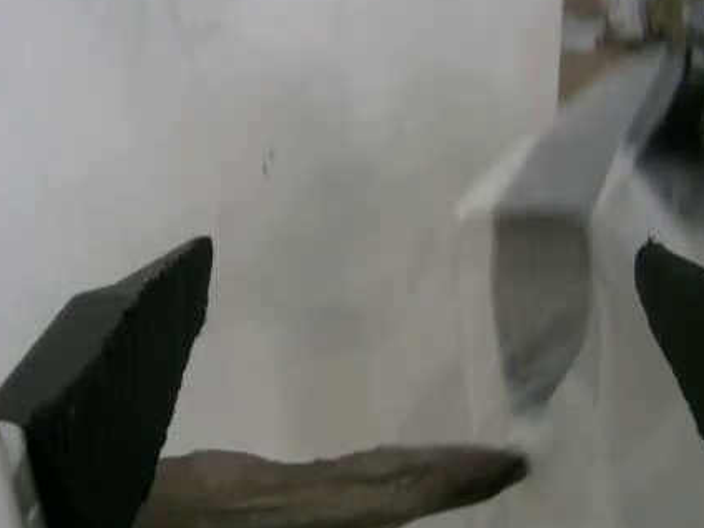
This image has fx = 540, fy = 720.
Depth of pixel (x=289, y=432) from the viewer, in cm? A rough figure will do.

around 46 cm

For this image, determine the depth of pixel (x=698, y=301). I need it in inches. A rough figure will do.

around 4 in

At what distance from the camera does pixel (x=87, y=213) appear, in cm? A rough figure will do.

around 30 cm

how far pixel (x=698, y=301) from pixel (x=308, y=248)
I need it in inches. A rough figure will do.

around 13 in

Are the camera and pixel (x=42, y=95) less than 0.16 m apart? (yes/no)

no

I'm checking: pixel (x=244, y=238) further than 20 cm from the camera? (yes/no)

yes

